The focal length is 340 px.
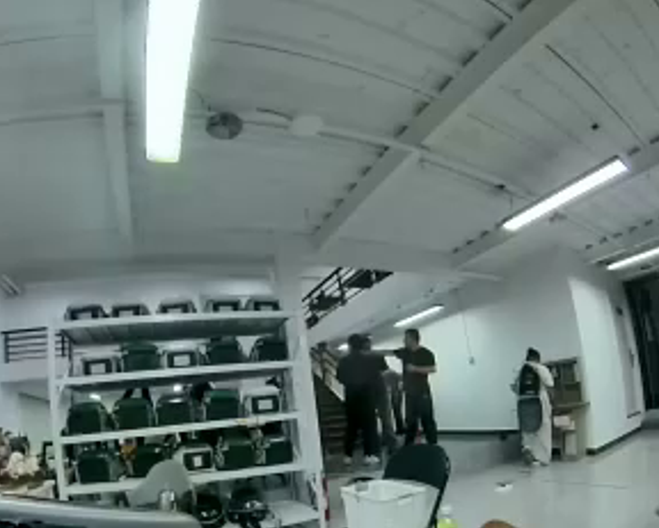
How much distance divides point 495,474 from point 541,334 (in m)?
2.19

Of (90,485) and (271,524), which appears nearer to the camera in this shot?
(90,485)

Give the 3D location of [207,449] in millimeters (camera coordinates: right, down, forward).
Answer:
(-910, 1347, 2222)

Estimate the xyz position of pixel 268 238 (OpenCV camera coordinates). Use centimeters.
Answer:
(-61.0, -27.2, 367.3)

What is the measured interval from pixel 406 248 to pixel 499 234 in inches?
44.53

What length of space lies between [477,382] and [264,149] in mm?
4948

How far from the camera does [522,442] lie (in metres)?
3.84

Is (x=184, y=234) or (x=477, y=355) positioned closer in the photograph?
(x=184, y=234)

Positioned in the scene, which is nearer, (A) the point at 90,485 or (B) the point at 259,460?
(A) the point at 90,485

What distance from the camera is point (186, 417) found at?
225.9cm

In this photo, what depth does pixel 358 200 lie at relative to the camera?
319.5 cm

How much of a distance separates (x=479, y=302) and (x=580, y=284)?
5.249 feet

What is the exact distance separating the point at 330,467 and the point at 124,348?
2848mm

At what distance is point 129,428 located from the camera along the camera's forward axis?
2.03 meters

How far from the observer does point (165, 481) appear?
66.22 inches

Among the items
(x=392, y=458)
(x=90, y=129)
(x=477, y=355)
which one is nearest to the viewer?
(x=392, y=458)

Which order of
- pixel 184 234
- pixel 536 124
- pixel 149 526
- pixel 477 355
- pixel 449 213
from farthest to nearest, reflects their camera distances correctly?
pixel 477 355
pixel 449 213
pixel 184 234
pixel 536 124
pixel 149 526

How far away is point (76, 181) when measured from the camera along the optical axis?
2342mm

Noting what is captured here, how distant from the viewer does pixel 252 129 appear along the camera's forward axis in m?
2.46

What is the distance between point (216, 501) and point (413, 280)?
484.6 cm

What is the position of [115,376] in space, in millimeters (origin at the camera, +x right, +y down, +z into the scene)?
(-1507, 702, 2075)

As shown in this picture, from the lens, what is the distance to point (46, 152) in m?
2.02

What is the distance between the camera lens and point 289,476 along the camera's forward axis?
284.7 centimetres
